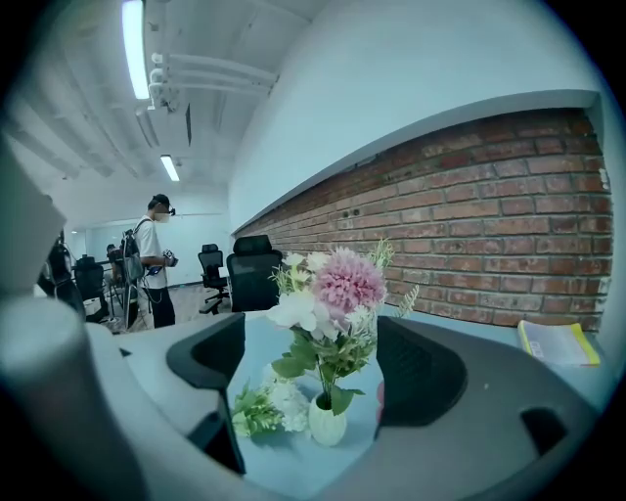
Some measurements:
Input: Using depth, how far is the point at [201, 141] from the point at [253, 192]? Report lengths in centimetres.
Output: Estimated: 205.0 cm.
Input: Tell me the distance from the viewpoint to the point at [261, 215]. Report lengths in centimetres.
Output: I'd say 182.0 cm.
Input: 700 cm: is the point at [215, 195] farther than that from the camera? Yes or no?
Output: no
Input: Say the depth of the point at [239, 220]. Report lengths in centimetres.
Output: Close to 261.7 cm.
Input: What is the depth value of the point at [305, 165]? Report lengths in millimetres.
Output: I'd say 805 mm.
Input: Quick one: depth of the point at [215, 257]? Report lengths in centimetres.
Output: Close to 263.3 cm.
